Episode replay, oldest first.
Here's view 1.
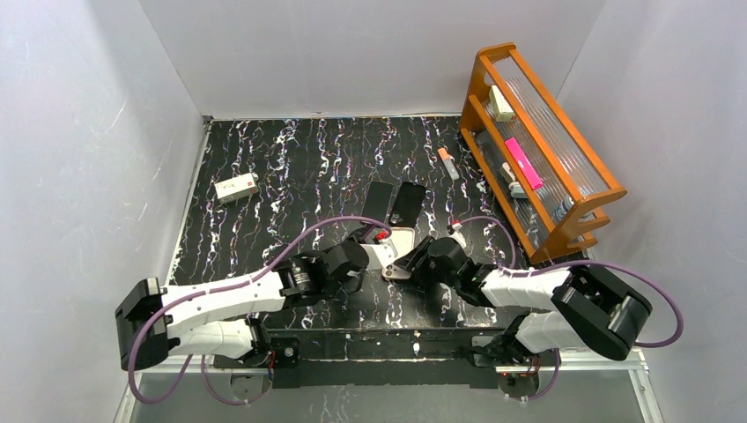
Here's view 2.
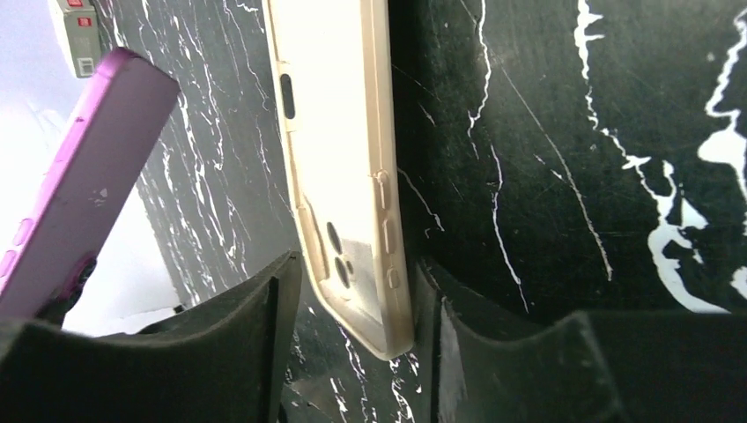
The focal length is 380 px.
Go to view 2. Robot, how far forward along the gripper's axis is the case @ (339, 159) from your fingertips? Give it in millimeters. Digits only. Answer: 20
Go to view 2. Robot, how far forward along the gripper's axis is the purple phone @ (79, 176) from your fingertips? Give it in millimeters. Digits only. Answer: 36
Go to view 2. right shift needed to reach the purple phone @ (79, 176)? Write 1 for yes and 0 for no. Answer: 0
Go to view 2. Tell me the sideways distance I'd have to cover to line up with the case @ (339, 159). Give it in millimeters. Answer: left by 4
